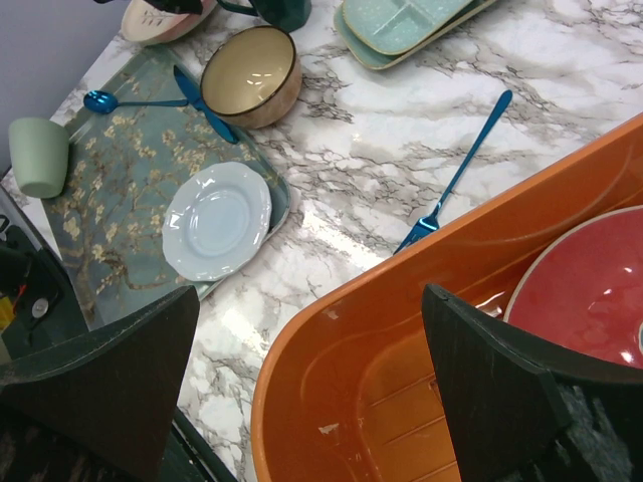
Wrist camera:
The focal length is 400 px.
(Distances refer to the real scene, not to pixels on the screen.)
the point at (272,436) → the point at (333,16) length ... 52.7 centimetres
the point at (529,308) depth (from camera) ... 27.5 centimetres
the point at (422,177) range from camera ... 41.2 centimetres
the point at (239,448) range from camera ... 38.8 centimetres
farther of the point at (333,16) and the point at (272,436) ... the point at (333,16)
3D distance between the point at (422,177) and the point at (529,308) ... 18.4 centimetres
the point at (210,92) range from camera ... 49.0 centimetres
